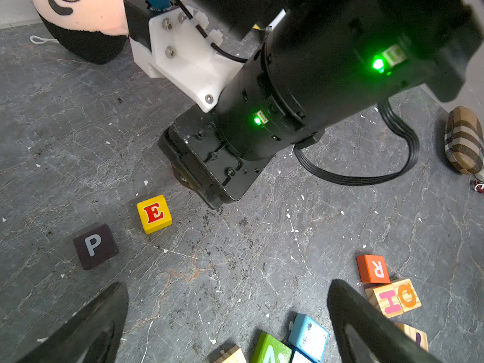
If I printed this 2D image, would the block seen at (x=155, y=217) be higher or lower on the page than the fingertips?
The block seen at (x=155, y=217) is higher in the 2D image.
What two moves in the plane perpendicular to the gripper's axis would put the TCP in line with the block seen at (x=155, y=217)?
It's 7.6 centimetres to the left and 4.9 centimetres down in the gripper's frame.
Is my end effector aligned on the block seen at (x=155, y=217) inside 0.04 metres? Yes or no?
No.
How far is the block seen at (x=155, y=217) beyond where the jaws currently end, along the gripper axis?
Roughly 11.8 centimetres ahead of the tips.
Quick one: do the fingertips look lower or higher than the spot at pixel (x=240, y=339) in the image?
The fingertips are higher in the image.
